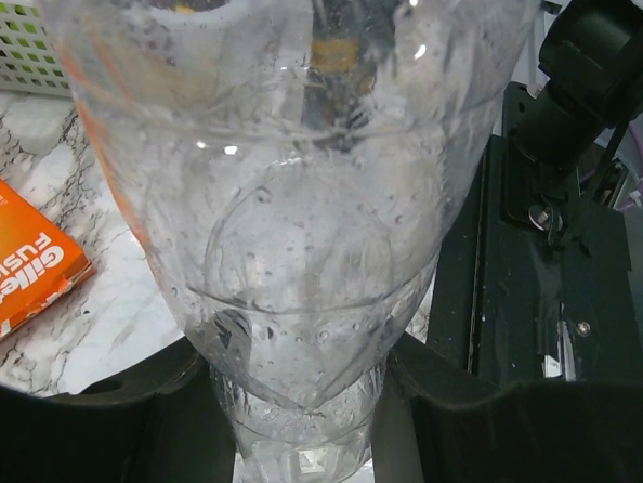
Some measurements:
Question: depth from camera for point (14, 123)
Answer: 0.33 m

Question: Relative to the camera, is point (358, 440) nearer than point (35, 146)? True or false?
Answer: true

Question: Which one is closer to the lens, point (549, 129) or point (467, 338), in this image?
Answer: point (467, 338)

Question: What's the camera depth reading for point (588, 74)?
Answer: 0.30 m

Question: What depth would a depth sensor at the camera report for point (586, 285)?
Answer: 0.33 m

